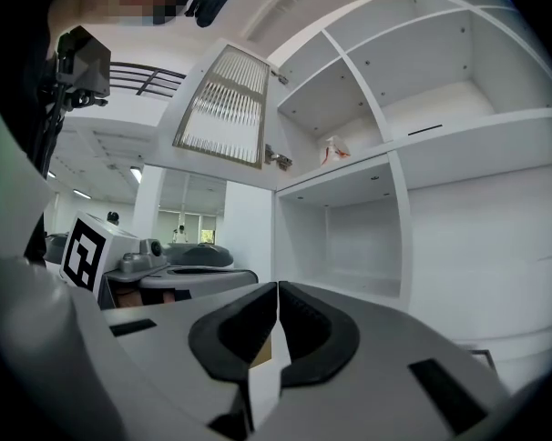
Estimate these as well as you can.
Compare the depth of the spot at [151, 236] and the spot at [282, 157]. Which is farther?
The spot at [151, 236] lies farther out.
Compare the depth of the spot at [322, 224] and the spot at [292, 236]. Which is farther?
The spot at [322, 224] lies farther out.
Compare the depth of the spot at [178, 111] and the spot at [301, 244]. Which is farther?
The spot at [301, 244] lies farther out.
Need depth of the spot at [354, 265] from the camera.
It's about 40.0 centimeters away.
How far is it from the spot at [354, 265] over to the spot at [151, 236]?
Looks like 164.6 centimeters.
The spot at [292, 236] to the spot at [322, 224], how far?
It's about 14.9 centimeters.
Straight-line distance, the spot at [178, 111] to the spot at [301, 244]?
Roughly 46.2 centimeters in a straight line.
